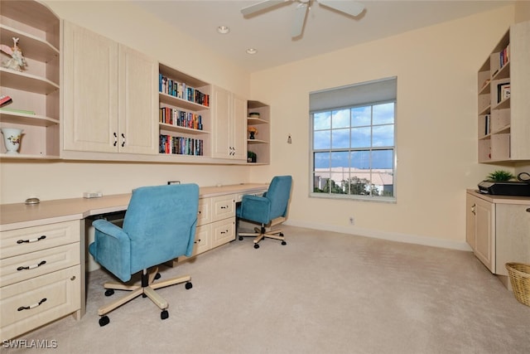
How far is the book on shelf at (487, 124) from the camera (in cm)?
275.4
